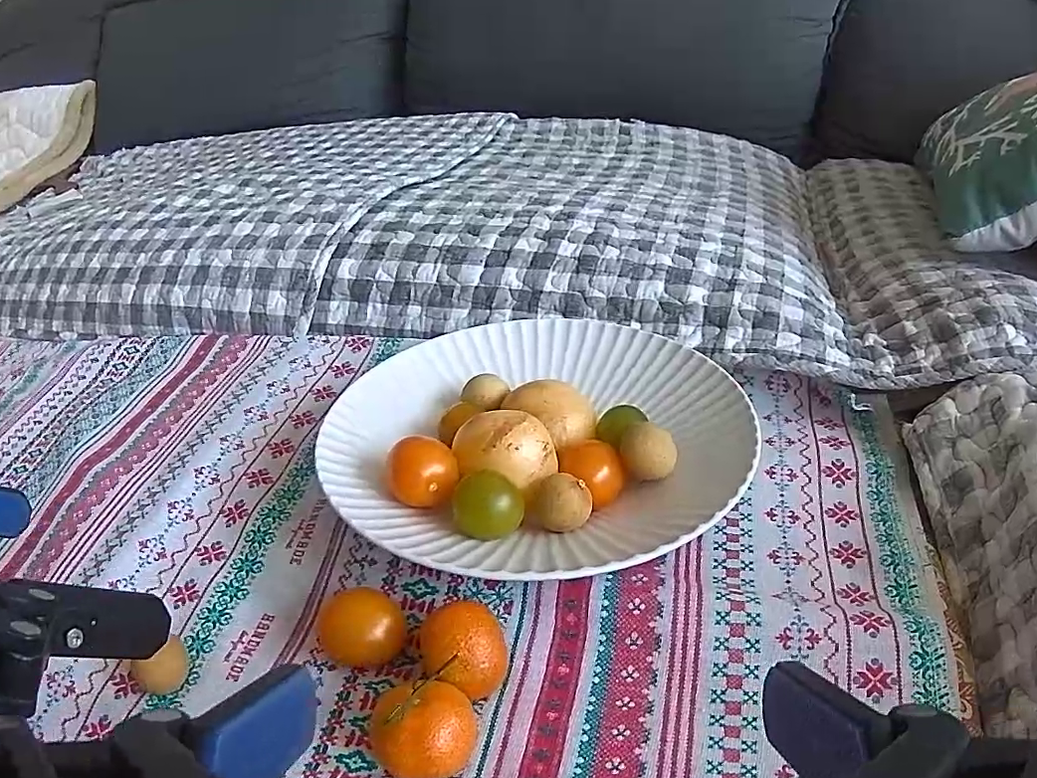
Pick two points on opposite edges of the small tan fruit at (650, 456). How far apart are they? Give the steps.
Actual size ≈ 2.7 cm
Endpoints: (638, 424), (659, 480)
Apparent size = √((659 − 638)² + (480 − 424)²) = 60 px
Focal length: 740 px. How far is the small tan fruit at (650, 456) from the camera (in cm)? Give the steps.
Depth = focal length × actual size ÷ apparent size = 740 × 2.7 ÷ 60 = 33.3 cm
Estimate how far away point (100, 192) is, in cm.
81.0
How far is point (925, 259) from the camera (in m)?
0.483
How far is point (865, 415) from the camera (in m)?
0.417
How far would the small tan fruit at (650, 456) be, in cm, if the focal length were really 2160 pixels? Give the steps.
Depth = focal length × actual size ÷ apparent size = 2160 × 2.7 ÷ 60 = 97.2 cm
